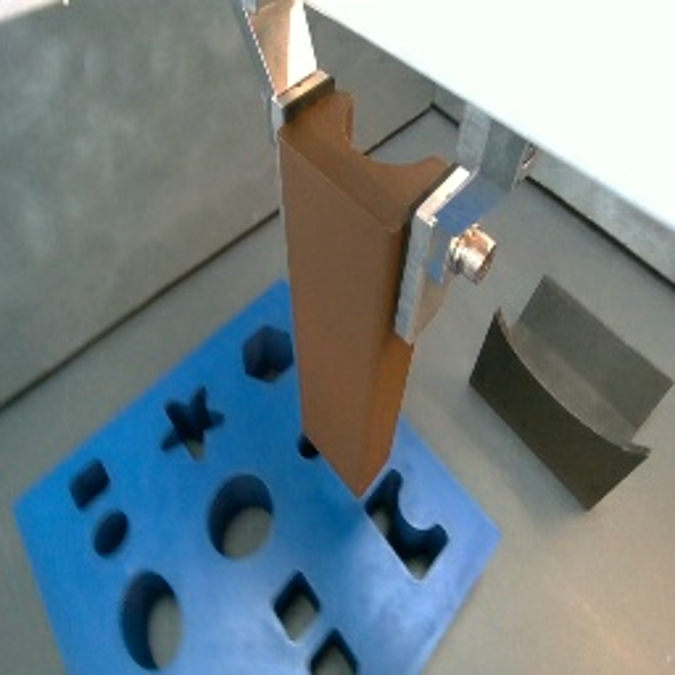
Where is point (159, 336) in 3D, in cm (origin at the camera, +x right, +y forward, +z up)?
(-16.4, 39.6, 0.3)

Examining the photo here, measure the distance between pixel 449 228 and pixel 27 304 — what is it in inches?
15.21

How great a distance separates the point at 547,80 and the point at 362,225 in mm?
59

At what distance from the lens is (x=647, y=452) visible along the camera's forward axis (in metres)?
0.26

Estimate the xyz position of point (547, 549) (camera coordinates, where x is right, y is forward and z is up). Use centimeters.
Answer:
(16.4, 30.8, -11.8)

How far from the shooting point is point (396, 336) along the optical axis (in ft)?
0.50

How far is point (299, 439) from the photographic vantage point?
0.30 metres

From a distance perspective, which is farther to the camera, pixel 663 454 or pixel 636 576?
pixel 663 454

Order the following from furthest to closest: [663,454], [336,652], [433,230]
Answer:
[663,454], [336,652], [433,230]

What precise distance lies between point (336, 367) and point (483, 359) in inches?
8.48

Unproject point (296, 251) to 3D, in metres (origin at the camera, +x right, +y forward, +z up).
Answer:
(-0.012, 0.155, 0.025)

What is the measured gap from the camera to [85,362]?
38.3 centimetres

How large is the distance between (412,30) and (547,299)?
0.35 metres

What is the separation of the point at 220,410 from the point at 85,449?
95 mm

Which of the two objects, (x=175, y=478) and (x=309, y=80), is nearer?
(x=309, y=80)

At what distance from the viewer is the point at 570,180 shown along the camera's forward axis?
0.47m

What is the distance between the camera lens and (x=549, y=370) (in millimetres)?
372

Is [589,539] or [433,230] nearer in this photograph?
[433,230]

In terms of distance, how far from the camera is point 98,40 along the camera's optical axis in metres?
0.37

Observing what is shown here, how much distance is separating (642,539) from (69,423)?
0.47 metres

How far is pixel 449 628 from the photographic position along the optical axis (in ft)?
0.93

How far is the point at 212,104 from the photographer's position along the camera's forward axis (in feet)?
1.39

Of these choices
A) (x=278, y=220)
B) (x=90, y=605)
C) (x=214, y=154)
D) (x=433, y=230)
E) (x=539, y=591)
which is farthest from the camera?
(x=278, y=220)
